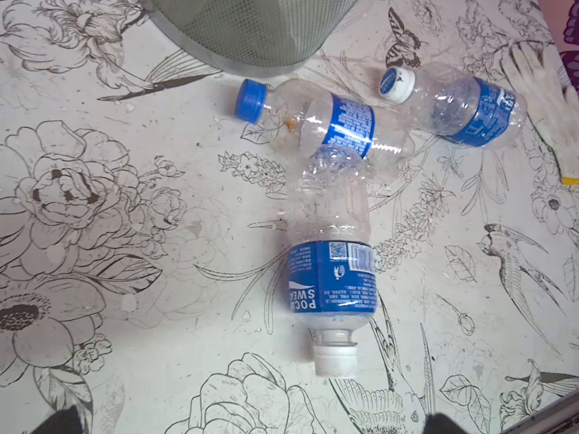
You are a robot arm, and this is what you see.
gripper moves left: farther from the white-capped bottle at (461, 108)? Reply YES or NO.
YES
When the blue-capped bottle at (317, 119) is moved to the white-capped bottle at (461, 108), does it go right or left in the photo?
right
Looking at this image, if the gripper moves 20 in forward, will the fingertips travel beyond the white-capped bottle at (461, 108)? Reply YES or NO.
YES
